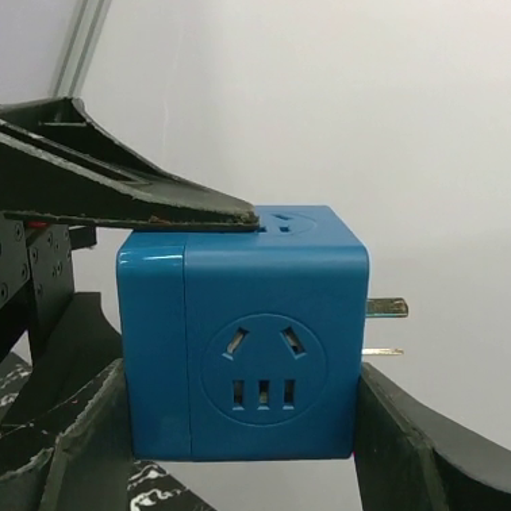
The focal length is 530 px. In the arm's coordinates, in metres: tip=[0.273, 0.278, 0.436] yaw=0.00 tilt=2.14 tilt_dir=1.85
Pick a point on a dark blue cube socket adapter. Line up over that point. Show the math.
Dark blue cube socket adapter: pixel (242, 323)
Spot straight below the gripper: (243, 374)
Offset right in the picture ≈ -0.008 m
Offset up in the picture ≈ -0.019 m (as if seen from straight overhead; perspective puts the point's pixel above the landing spot)
Picture right, in the arm's axes = (cos(yaw), sin(yaw)) = (cos(0.00), sin(0.00)) = (1.000, 0.000)
Picture up, in the arm's axes = (-sin(yaw), cos(yaw)) = (0.000, 1.000)
Move = offset right × picture right + offset up × picture up = -0.008 × (1.000, 0.000) + (-0.019) × (0.000, 1.000) = (-0.008, -0.019) m
New position = tip + move = (0.273, 0.278) + (-0.008, -0.019) = (0.265, 0.259) m
Distance to move = √((-0.008)² + (-0.019)²) = 0.021 m
Lined up before moving (within 0.02 m)? 0.021 ≥ 0.02, so no
